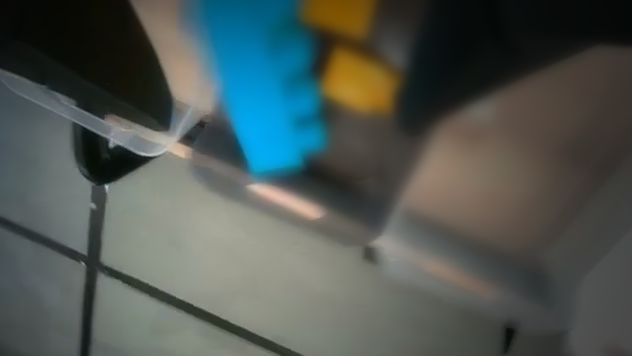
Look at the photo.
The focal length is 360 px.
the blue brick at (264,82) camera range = 0.20 m
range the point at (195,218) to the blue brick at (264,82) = 1.40 m
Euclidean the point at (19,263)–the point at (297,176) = 2.27 m
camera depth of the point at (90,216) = 1.62 m
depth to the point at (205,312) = 1.73 m
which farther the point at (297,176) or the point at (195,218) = the point at (195,218)
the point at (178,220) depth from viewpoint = 1.52 m
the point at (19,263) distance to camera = 1.89 m
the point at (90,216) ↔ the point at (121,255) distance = 0.23 m
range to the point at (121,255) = 1.69 m
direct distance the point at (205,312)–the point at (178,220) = 0.51 m
